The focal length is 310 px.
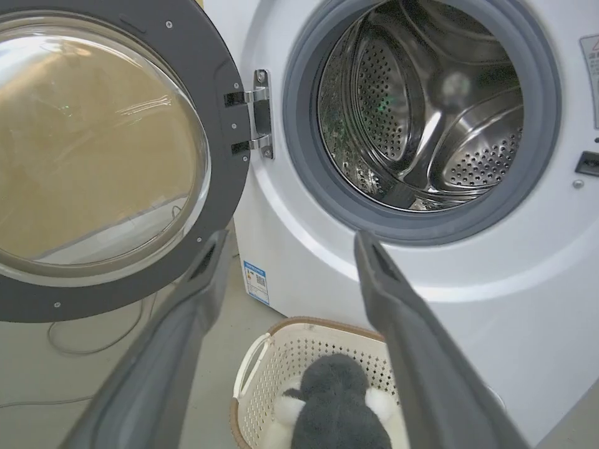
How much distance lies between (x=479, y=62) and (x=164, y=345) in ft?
2.514

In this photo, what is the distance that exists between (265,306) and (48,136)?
604 millimetres

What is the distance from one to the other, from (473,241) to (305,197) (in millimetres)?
264

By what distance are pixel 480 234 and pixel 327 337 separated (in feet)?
1.037

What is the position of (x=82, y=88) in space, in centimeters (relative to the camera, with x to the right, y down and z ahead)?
(-23.0, -14.5, 30.8)

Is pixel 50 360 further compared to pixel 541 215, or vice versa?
pixel 50 360

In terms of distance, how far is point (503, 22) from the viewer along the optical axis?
28.1 cm

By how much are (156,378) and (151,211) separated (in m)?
0.374

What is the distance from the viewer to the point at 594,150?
28.6 cm

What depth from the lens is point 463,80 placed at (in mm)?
651

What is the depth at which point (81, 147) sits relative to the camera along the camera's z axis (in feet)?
1.068

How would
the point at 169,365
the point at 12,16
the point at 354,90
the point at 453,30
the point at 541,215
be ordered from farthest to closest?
1. the point at 354,90
2. the point at 453,30
3. the point at 541,215
4. the point at 12,16
5. the point at 169,365

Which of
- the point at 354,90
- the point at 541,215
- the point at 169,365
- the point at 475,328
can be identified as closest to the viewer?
the point at 169,365

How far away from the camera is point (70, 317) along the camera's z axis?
41.6cm

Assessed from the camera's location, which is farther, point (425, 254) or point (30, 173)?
point (425, 254)

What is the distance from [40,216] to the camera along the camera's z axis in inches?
12.79

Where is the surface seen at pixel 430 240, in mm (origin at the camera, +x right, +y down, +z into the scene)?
(182, 22, 433)

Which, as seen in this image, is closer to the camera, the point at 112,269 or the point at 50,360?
the point at 112,269

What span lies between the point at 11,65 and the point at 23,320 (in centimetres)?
31.2

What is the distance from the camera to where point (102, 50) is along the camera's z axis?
0.307 metres

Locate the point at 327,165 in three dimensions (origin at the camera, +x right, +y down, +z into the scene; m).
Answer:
(0.051, -0.106, 0.553)

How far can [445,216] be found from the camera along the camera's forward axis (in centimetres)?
41.9

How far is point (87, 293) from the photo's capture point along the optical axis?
1.368ft
